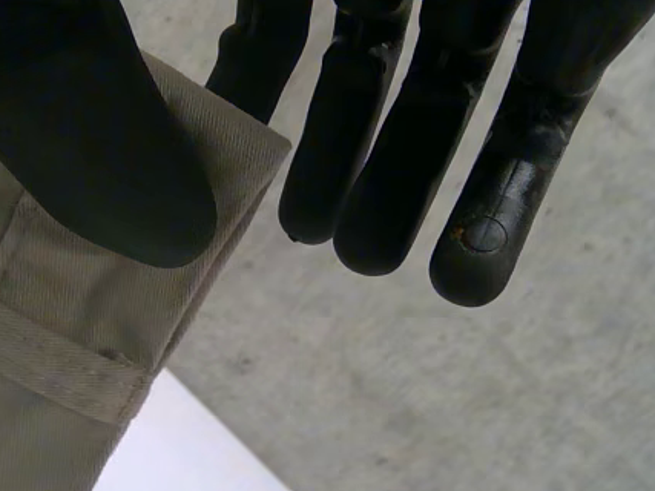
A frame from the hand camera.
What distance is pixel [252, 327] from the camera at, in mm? ~729 mm
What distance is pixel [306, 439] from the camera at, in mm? ~724 mm
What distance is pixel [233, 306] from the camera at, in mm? ~731 mm
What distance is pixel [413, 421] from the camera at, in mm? ~711 mm
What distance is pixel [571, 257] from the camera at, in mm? ~690 mm
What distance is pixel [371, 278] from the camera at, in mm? ~715 mm
